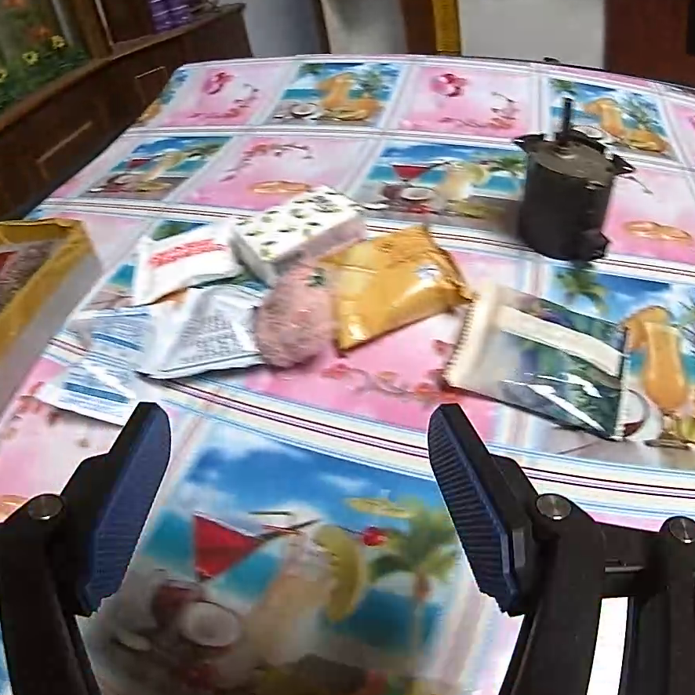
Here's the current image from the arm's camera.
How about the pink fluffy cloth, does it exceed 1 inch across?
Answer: Yes.
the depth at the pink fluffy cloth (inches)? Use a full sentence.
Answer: The camera is separated from the pink fluffy cloth by 8.8 inches.
